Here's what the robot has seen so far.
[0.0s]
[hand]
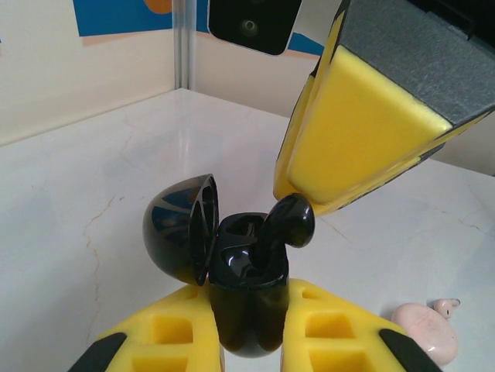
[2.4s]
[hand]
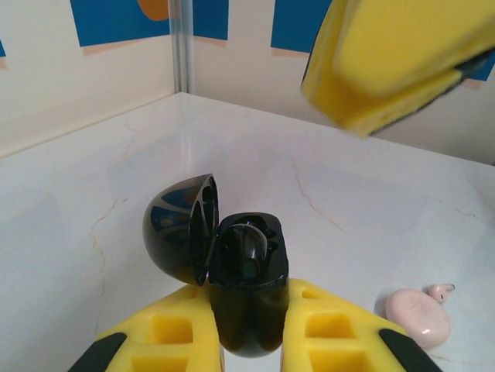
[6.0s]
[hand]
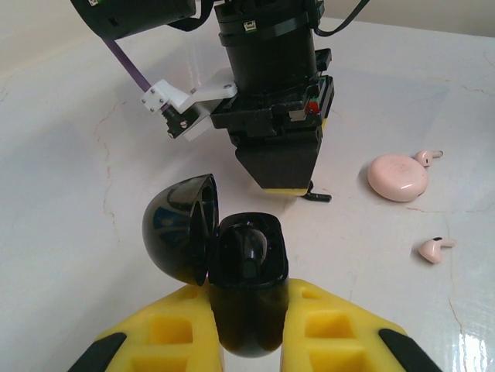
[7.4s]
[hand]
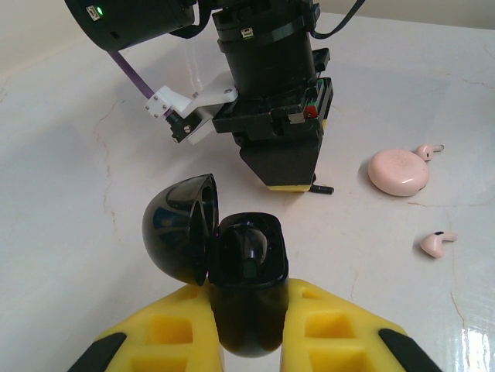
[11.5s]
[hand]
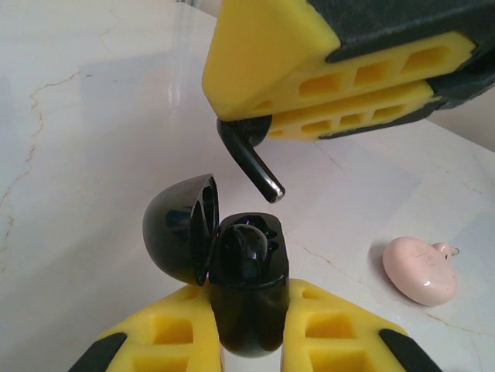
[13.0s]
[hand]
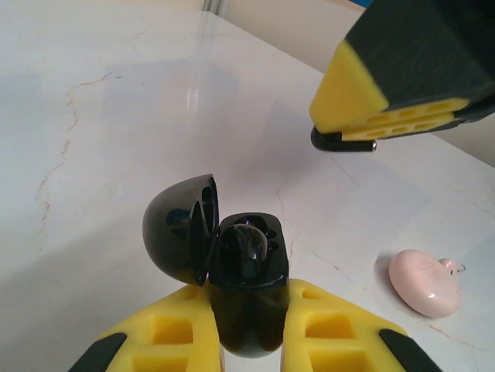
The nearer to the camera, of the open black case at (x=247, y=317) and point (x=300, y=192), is the open black case at (x=247, y=317).
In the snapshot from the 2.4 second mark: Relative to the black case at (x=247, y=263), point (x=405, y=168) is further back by 430 mm.
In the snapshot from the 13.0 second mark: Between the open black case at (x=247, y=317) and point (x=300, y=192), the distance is 203 mm.
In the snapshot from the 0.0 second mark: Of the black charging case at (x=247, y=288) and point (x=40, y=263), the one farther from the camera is point (x=40, y=263).
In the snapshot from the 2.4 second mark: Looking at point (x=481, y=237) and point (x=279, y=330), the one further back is point (x=481, y=237).
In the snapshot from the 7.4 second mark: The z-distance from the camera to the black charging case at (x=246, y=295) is 72 mm.
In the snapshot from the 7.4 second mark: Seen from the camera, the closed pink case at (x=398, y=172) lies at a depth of 253 mm.
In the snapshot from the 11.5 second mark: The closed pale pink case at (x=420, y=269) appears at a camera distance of 196 mm.
